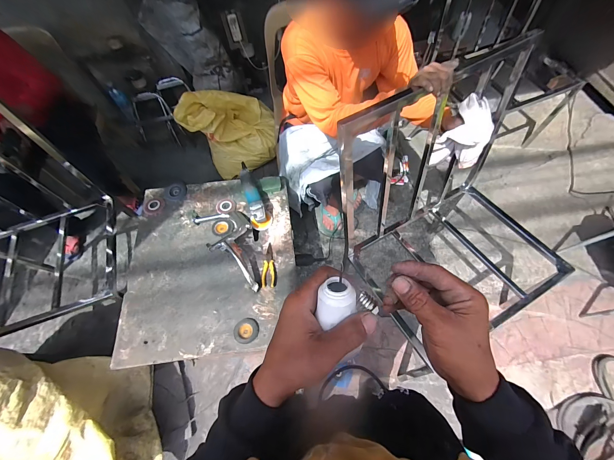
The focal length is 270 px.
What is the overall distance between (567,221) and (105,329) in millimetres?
2442

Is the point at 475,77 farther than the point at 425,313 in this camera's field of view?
Yes

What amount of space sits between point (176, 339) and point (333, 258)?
825 mm

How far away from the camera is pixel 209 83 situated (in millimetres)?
1528

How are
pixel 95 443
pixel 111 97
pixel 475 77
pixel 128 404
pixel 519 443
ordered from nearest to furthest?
pixel 519 443 → pixel 475 77 → pixel 95 443 → pixel 128 404 → pixel 111 97

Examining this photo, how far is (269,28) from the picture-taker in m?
1.160

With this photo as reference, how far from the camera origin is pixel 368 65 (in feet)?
3.026

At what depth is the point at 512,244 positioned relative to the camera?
1.377 metres

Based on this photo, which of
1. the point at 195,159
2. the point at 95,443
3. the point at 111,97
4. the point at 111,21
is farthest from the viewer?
the point at 195,159

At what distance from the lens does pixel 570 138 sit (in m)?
1.615

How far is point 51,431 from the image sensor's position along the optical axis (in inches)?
31.80

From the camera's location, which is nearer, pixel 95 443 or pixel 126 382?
pixel 95 443

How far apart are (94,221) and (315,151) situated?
1.344m

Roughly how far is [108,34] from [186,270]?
3.924ft

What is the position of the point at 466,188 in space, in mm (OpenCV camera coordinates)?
(651, -169, 1104)

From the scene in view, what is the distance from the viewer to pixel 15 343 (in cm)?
128.8

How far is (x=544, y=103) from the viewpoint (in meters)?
1.663

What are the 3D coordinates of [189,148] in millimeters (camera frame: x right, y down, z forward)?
(-767, -531, 1764)

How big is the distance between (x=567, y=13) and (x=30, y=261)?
10.842 feet

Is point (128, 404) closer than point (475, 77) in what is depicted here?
No

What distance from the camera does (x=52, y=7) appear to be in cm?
114.7

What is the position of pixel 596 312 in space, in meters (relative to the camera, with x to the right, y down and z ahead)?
(1.307, 0.371, 1.219)

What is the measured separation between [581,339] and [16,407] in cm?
211.1
